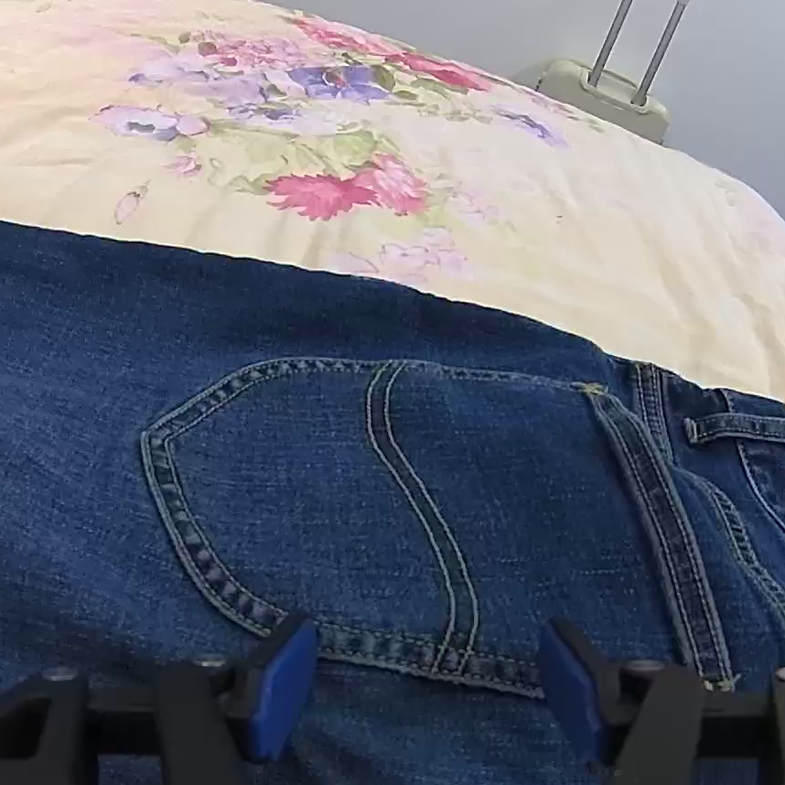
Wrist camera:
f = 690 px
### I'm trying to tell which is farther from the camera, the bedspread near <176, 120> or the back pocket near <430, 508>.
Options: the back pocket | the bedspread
the bedspread

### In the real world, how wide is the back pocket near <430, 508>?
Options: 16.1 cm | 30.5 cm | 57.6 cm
16.1 cm

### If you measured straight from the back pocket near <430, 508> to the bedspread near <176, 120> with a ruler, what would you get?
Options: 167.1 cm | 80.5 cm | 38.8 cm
38.8 cm

